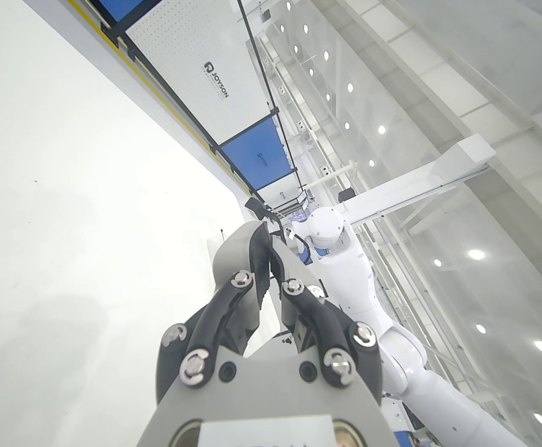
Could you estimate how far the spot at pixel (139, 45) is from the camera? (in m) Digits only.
1.60
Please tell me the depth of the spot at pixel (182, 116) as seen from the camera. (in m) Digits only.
2.13
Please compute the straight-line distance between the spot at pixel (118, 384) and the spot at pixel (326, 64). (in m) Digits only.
6.16
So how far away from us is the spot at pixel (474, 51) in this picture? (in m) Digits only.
2.20
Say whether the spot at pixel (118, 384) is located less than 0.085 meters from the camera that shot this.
nope
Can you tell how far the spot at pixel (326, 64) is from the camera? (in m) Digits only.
4.43
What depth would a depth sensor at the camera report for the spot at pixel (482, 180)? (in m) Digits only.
2.95
